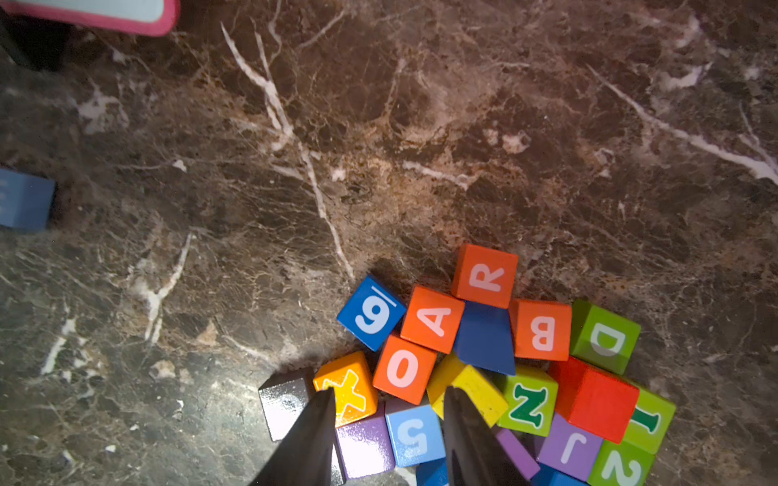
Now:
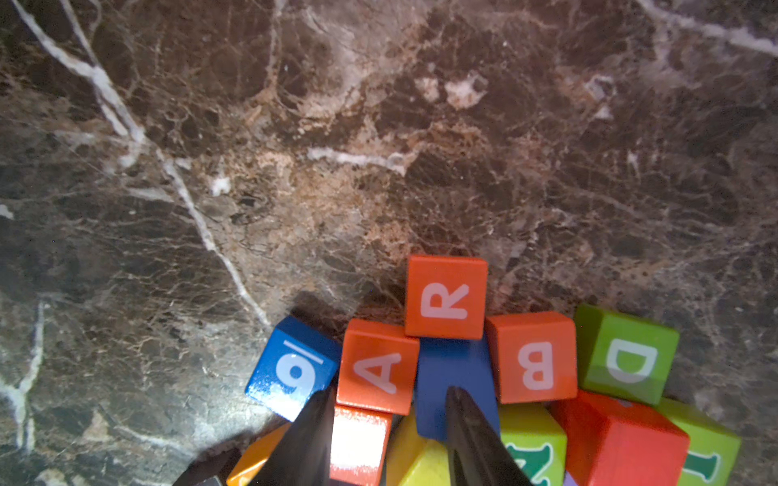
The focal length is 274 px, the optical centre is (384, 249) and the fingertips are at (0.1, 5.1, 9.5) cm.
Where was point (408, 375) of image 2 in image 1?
[454, 325]
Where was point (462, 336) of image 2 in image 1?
[495, 304]
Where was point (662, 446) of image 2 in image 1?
[621, 394]
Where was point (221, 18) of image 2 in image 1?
[360, 66]
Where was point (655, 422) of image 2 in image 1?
[618, 379]
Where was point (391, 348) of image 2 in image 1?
[445, 303]
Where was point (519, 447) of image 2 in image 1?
[525, 387]
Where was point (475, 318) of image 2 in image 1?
[505, 293]
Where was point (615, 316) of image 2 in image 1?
[599, 307]
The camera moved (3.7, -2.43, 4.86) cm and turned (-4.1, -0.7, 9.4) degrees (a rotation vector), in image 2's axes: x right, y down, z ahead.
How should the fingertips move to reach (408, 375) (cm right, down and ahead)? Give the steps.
In image 1: (454, 325)
Lens distortion: small
Without the rotation = (454, 325) rotated by (4.1, 0.7, -9.4) degrees = (466, 292)
Parallax in y = 292 - 375 = -83 px
Pixels from centre = 292 - 249 = 43 px
Depth = (focal length · move down - pixels from centre · move ahead) / parallax = (274 · (-2.43) - 43 · 4.86) / (-83) = (-665.82 - 208.98) / (-83) = -874.8 / (-83) = 10.5 cm
Right of the camera ≈ 0.9 cm
Down from the camera ≈ 4.5 cm
Offset = (right, down, depth) - fingertips = (0.9, 4.5, 10.5) - (0.1, 5.1, 9.5) = (0.8, -0.6, 1.0) cm
Between the fingers? maybe
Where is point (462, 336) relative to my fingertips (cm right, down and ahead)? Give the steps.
In image 1: (495, 304)
Lens distortion: small
Without the rotation = (495, 304) rotated by (4.1, 0.7, -9.4) degrees = (504, 265)
Parallax in y = 265 - 336 = -71 px
Pixels from centre = 265 - 249 = 16 px
Depth = (focal length · move down - pixels from centre · move ahead) / parallax = (274 · (-2.43) - 16 · 4.86) / (-71) = (-665.82 - 77.76) / (-71) = -743.58 / (-71) = 10.5 cm
Right of the camera ≈ 3.0 cm
Down from the camera ≈ 3.1 cm
Offset = (right, down, depth) - fingertips = (3.0, 3.1, 10.5) - (0.1, 5.1, 9.5) = (2.9, -2.0, 1.0) cm
Between the fingers? no
